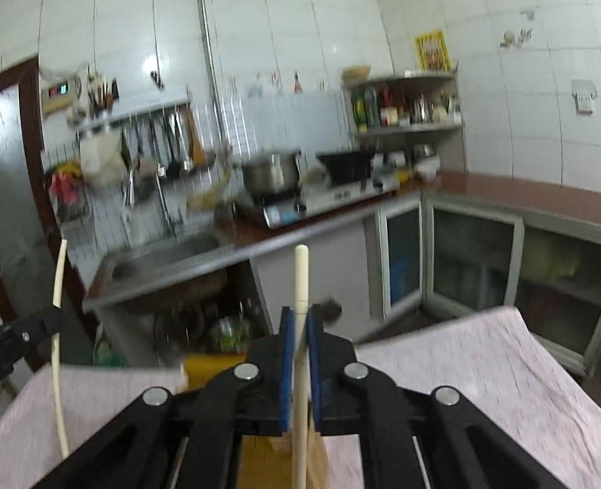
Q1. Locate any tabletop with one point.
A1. (x=490, y=377)

